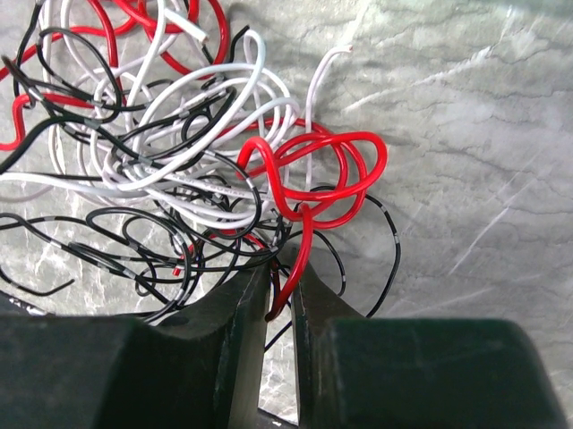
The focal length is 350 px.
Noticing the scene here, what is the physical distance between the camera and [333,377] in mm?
33

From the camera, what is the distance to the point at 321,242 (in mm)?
144

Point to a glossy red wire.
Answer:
[307, 239]

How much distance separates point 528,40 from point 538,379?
10.2 cm

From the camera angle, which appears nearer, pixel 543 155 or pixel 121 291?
pixel 543 155

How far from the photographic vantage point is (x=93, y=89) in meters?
0.155

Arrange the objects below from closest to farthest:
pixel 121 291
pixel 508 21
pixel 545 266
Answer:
1. pixel 508 21
2. pixel 545 266
3. pixel 121 291

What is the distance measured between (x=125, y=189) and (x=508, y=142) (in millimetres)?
132

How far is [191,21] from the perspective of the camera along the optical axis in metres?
0.124

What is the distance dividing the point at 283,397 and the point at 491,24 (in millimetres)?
187

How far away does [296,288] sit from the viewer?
10.7 cm

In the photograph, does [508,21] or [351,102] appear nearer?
[508,21]

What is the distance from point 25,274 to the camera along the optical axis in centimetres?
23.1

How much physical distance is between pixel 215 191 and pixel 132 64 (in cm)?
6.1

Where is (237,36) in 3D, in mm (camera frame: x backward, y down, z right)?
(-123, -62, -20)

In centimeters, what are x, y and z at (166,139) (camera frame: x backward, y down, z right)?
(-14.7, -3.1, -5.3)

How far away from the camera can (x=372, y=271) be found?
0.463ft

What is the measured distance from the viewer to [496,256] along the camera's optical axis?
12.2 centimetres
